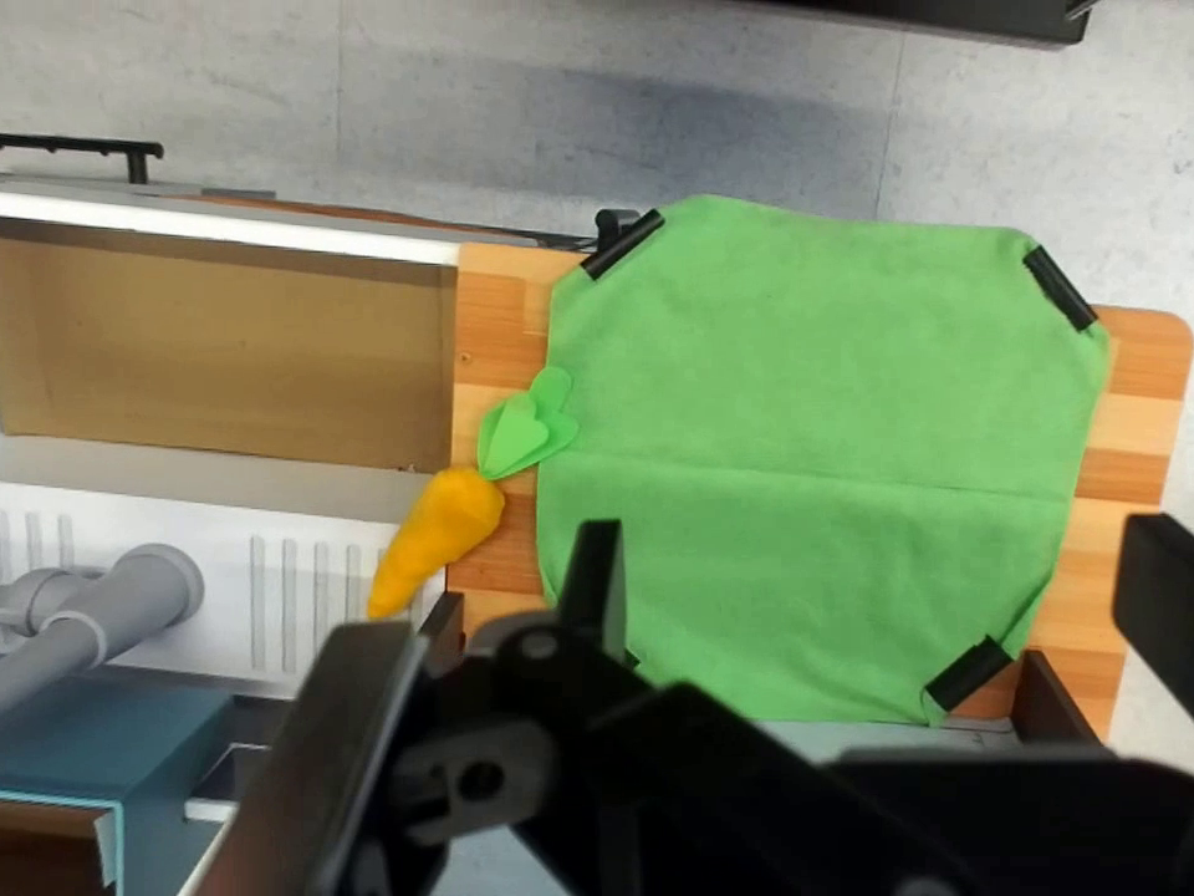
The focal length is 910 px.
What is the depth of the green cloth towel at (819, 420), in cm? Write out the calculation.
Physical size ≈ 28.8 cm
Opposite edges: (788, 718), (841, 222)
Size in pixels = √((841 - 788)² + (718 - 222)²) = 499 px
Distance = focal length · physical size / size in pixels = 910 · 28.8 / 499 = 52.5 cm
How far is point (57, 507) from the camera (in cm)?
54.2
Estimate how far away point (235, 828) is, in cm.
8.4
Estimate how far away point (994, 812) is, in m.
0.088
